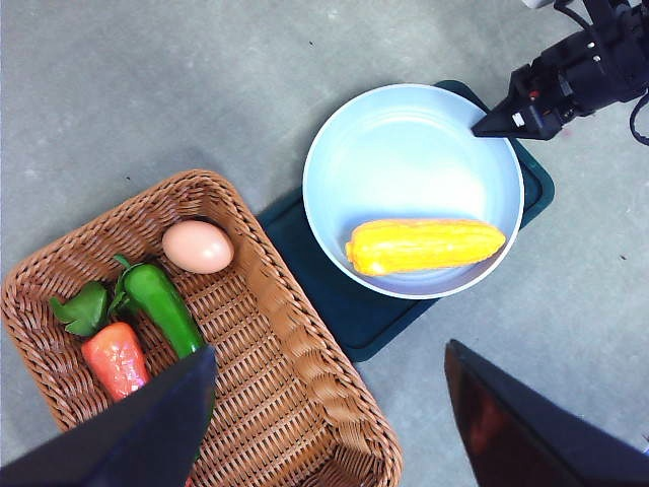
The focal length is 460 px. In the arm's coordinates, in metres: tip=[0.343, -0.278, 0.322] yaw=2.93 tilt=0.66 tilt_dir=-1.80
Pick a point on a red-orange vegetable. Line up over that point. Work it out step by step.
Red-orange vegetable: at (117, 359)
Going straight down, the gripper lands at: (330, 376)
Error right in the image ~ -0.165 m
Error up in the image ~ 0.014 m
Image right, in the arm's axes = (cos(yaw), sin(yaw)) = (cos(2.93), sin(2.93)) = (-0.978, 0.210)
Image up, in the arm's axes = (-sin(yaw), cos(yaw)) = (-0.210, -0.978)
Move = error right * image right + error up * image up = -0.165 * (-0.978, 0.210) + 0.014 * (-0.210, -0.978) = (0.158, -0.048) m
Goal = tip + move = (0.343, -0.278) + (0.158, -0.048) = (0.501, -0.326) m
Length of the move = sqrt(0.158**2 + (-0.048)**2) = 0.165 m
Lined up before the move (within 0.02 m)? 0.165 >= 0.02, so no
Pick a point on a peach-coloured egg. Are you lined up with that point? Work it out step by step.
Peach-coloured egg: at (198, 247)
Going straight down, the gripper lands at: (330, 376)
Error right in the image ~ -0.108 m
Error up in the image ~ 0.103 m
Image right, in the arm's axes = (cos(yaw), sin(yaw)) = (cos(2.93), sin(2.93)) = (-0.978, 0.210)
Image up, in the arm's axes = (-sin(yaw), cos(yaw)) = (-0.210, -0.978)
Move = error right * image right + error up * image up = -0.108 * (-0.978, 0.210) + 0.103 * (-0.210, -0.978) = (0.084, -0.123) m
Goal = tip + move = (0.343, -0.278) + (0.084, -0.123) = (0.427, -0.401) m
Length of the move = sqrt(0.084**2 + (-0.123)**2) = 0.149 m
Lined up (within 0.02 m)? 0.149 >= 0.02, so no
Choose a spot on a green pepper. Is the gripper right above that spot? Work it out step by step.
Green pepper: at (167, 309)
Going straight down, the gripper lands at: (330, 376)
Error right in the image ~ -0.131 m
Error up in the image ~ 0.053 m
Image right, in the arm's axes = (cos(yaw), sin(yaw)) = (cos(2.93), sin(2.93)) = (-0.978, 0.210)
Image up, in the arm's axes = (-sin(yaw), cos(yaw)) = (-0.210, -0.978)
Move = error right * image right + error up * image up = -0.131 * (-0.978, 0.210) + 0.053 * (-0.210, -0.978) = (0.117, -0.079) m
Goal = tip + move = (0.343, -0.278) + (0.117, -0.079) = (0.460, -0.357) m
Length of the move = sqrt(0.117**2 + (-0.079)**2) = 0.141 m
Lined up (within 0.02 m)? 0.141 >= 0.02, so no
